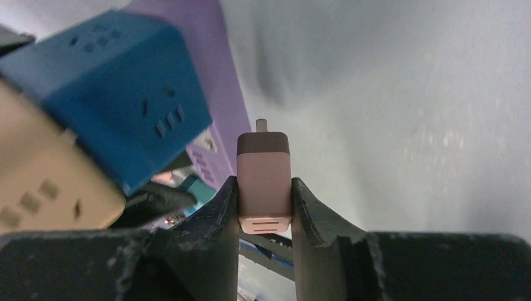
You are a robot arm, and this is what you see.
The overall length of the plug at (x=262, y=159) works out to 5.9 cm.
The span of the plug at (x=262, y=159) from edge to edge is 2.5 cm.
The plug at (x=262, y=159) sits 12.9 cm from the camera.
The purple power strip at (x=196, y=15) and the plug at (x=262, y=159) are 8.2 cm apart.
